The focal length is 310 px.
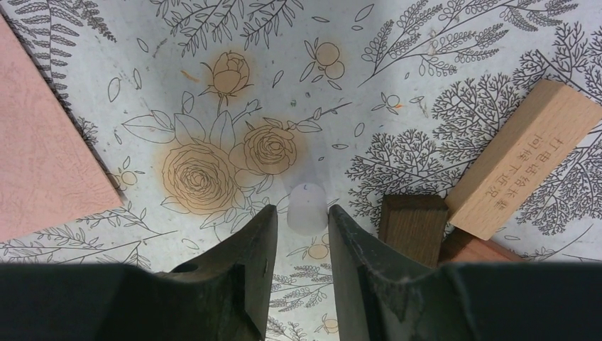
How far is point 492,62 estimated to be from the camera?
0.437 ft

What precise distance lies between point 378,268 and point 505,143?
10.5cm

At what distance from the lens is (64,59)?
0.450ft

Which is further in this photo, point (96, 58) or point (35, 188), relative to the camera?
point (35, 188)

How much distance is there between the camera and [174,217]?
171 mm

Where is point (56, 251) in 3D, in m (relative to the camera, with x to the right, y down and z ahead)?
(-0.149, 0.047, 0.183)

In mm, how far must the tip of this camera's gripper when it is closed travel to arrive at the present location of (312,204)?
7

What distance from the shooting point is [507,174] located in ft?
0.456

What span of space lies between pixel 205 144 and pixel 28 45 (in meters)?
0.086

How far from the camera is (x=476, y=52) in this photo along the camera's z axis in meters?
0.132

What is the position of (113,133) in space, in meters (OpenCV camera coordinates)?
(-0.095, -0.020, 0.151)

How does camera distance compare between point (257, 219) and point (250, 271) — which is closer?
point (250, 271)

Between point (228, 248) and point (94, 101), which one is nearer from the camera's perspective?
point (228, 248)

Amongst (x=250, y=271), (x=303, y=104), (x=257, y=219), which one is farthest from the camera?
(x=303, y=104)

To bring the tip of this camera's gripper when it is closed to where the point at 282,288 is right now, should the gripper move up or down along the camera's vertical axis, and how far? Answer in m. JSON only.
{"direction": "down", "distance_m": 0.053}

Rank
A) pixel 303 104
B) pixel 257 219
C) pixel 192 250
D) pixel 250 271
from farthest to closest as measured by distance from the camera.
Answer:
pixel 192 250 → pixel 303 104 → pixel 257 219 → pixel 250 271

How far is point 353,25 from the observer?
12.9 cm

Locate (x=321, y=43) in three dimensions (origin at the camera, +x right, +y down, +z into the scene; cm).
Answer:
(0.8, -5.6, 13.2)

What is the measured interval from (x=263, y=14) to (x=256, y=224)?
0.087 m

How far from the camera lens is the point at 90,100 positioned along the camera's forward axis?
0.145 m

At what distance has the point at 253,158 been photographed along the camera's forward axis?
0.155 m

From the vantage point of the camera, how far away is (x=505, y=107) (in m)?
0.141

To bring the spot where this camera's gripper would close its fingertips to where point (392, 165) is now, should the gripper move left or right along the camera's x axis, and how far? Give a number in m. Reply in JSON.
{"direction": "right", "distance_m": 0.046}

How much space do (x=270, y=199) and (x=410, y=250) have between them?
7.7 cm

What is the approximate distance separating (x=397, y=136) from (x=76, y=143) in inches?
6.23

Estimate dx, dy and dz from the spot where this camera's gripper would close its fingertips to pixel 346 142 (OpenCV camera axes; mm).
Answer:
(22, -34, 1)

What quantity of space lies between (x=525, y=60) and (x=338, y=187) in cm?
10.1
